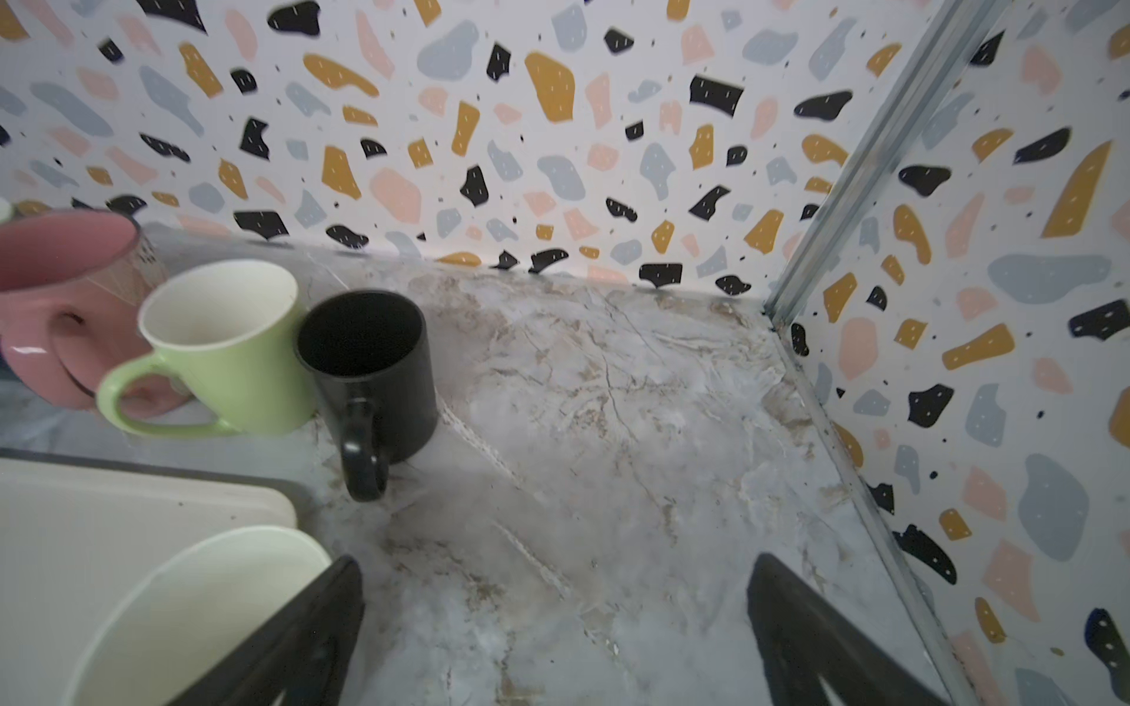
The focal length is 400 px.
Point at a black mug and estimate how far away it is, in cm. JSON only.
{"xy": [362, 334], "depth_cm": 29.4}
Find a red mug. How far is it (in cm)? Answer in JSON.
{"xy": [88, 342], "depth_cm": 24.0}
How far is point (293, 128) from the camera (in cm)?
41.4
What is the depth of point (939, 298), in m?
0.352
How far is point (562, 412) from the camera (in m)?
0.356
